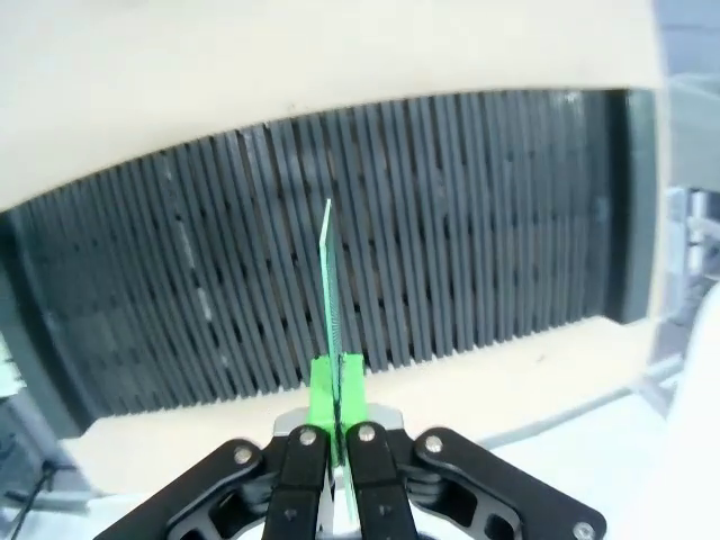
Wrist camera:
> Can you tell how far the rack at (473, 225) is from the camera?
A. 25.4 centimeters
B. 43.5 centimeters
A
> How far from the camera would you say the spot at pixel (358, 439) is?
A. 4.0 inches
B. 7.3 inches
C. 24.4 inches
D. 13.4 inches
A
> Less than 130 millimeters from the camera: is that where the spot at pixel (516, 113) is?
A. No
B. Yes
A
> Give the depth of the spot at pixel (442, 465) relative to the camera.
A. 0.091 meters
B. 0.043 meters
A
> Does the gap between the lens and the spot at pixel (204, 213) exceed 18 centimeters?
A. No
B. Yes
B
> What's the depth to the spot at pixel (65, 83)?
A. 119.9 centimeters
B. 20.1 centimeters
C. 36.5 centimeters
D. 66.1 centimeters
B
